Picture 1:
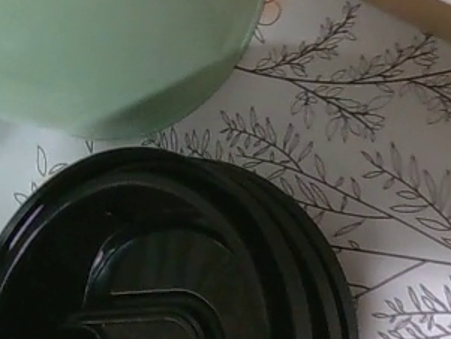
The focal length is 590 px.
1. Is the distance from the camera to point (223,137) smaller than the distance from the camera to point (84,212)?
no
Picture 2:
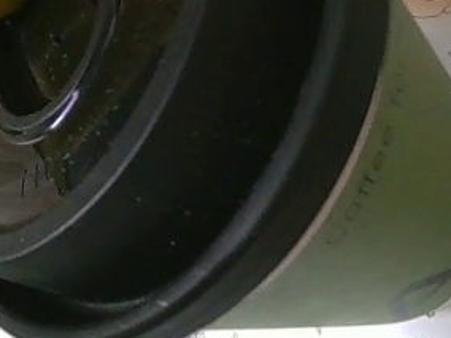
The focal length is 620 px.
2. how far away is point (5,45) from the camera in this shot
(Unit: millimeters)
102 millimetres
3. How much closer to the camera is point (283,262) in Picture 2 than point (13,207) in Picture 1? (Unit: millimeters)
135 millimetres
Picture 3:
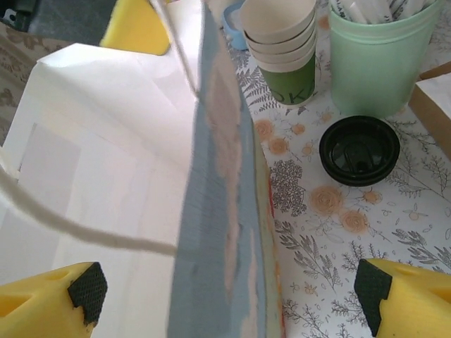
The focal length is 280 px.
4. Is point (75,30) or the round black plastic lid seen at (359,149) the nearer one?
point (75,30)
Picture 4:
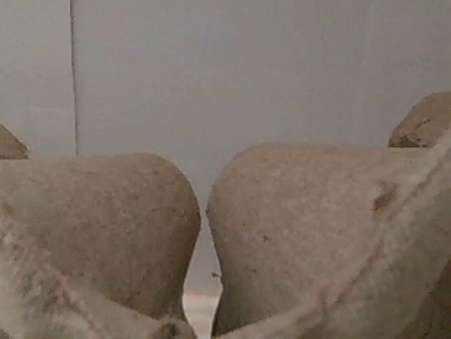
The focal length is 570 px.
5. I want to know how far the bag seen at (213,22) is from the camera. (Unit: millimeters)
138 millimetres
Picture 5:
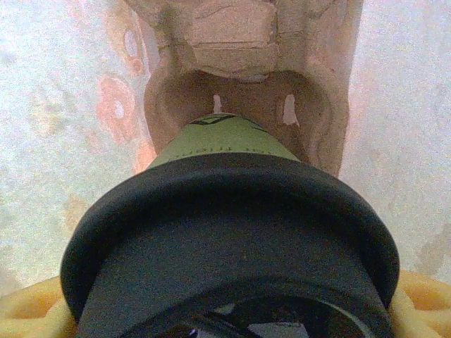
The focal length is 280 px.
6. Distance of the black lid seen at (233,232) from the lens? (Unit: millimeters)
52 millimetres
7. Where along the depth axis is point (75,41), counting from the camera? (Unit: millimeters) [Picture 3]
142 millimetres
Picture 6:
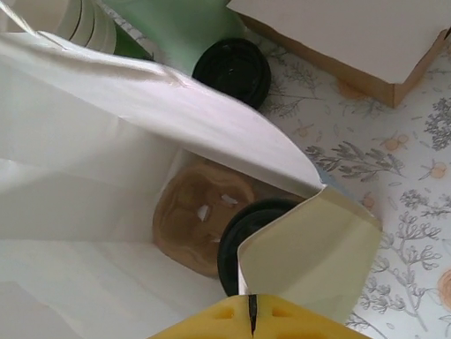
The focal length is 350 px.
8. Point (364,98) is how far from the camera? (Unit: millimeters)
344 millimetres
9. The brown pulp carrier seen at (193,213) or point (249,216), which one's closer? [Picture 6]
point (249,216)
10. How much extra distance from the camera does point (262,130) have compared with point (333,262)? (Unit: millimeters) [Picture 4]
85 millimetres
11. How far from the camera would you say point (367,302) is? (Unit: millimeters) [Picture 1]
149 millimetres
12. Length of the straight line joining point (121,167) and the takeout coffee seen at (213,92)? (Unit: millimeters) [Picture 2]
13 millimetres
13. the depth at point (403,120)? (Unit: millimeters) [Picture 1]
149 millimetres
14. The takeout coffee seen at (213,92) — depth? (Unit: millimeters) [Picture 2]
67 millimetres
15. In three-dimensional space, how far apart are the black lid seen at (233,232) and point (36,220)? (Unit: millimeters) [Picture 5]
270 millimetres
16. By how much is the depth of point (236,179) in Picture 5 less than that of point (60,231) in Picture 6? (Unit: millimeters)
219 millimetres
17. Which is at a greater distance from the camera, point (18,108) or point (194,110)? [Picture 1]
point (194,110)
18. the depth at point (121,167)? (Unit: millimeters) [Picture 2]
66 millimetres
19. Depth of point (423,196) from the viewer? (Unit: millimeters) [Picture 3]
320 millimetres
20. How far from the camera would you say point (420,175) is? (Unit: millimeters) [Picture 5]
228 millimetres
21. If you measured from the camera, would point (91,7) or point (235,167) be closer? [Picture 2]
point (235,167)
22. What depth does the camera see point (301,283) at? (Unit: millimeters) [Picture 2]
94 millimetres
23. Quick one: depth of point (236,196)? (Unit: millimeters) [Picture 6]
334 millimetres
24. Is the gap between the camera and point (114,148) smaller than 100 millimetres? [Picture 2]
yes
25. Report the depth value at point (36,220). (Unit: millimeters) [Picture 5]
252 millimetres
